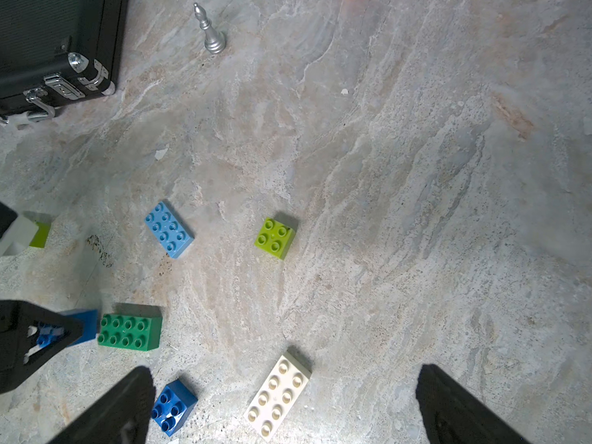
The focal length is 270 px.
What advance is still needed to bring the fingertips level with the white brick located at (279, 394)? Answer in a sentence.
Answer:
To be level with the white brick located at (279, 394), the gripper must still advance 0.101 metres.
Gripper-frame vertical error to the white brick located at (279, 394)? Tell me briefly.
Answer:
Move 0.162 metres down.
